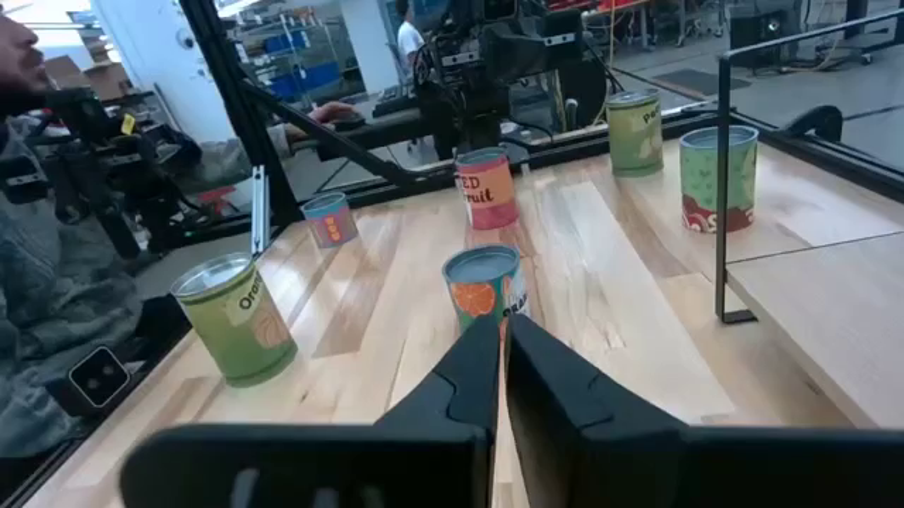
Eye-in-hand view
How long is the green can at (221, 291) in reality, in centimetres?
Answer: My estimate is 11.2cm.
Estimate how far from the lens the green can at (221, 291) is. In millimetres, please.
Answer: Close to 357mm.
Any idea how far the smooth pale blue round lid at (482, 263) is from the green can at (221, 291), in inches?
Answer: Roughly 8.1in.
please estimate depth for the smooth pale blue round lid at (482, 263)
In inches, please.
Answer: Looks like 14.6in.
